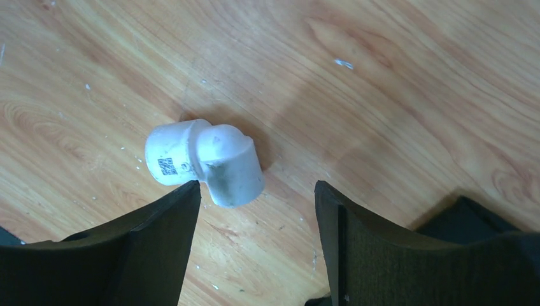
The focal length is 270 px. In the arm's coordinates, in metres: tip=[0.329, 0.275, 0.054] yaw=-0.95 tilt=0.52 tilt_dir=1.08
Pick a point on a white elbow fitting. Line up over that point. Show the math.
White elbow fitting: pixel (204, 162)
Going straight down, the gripper lands at: (260, 180)
Gap right in the image ≈ -0.027 m
Gap up in the image ≈ 0.013 m
Image right, in the arm's axes = (cos(yaw), sin(yaw)) = (cos(-0.95), sin(-0.95)) = (0.582, -0.813)
Image up, in the arm's axes = (-sin(yaw), cos(yaw)) = (0.813, 0.582)
Move = gap right × image right + gap up × image up = -0.027 × (0.582, -0.813) + 0.013 × (0.813, 0.582) = (-0.005, 0.030) m
New position = tip + move = (0.329, 0.275) + (-0.005, 0.030) = (0.324, 0.305) m
Distance to move = √((-0.005)² + 0.030²) = 0.030 m
Lined up to begin with (within 0.02 m)? 0.030 ≥ 0.02, so no
